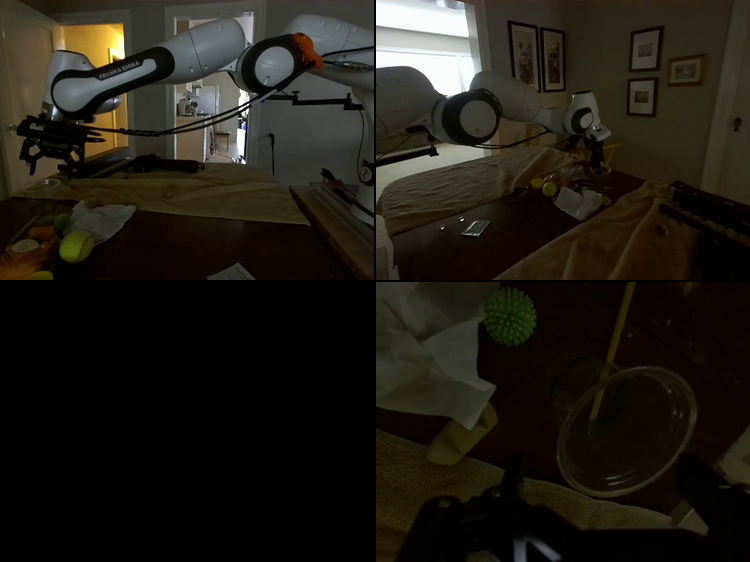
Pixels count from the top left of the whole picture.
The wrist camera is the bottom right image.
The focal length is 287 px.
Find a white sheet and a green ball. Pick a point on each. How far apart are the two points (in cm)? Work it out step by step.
White sheet: at (390, 356), depth ~ 20.1 cm
Green ball: at (510, 317), depth ~ 19.8 cm
Gap across the image ~ 8.8 cm
Depth gap = 20.1 - 19.8 = 0.3 cm
Straight-line distance = sqrt(gap across the image**2 + depth gap**2) = sqrt(8.8**2 + 0.3**2) = 8.8 cm
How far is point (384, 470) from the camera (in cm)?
25.4
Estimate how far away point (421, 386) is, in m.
0.226
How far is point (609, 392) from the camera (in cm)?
28.5
